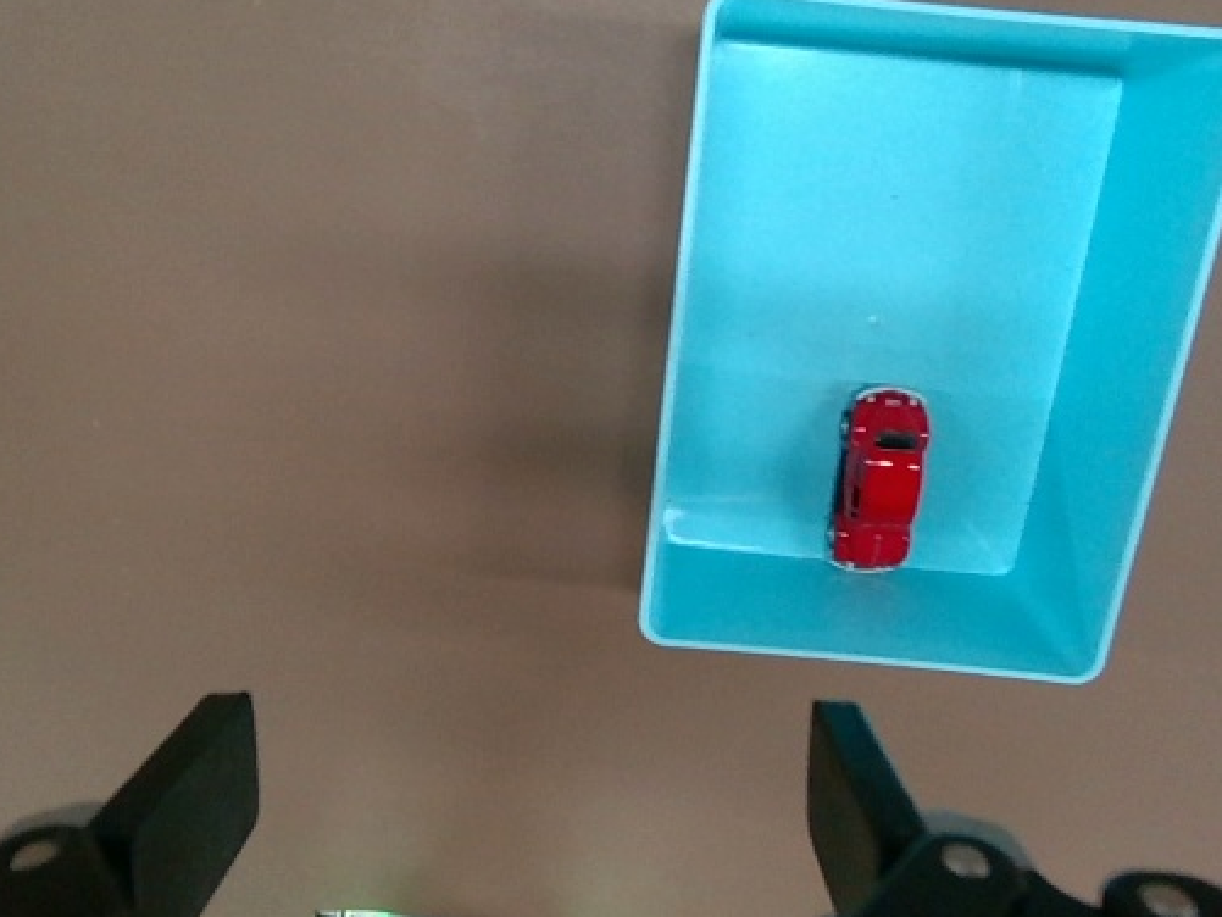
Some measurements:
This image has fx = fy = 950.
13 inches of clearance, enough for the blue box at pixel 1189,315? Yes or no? Yes
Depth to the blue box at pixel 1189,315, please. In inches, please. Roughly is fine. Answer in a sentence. It's roughly 17 inches from the lens.
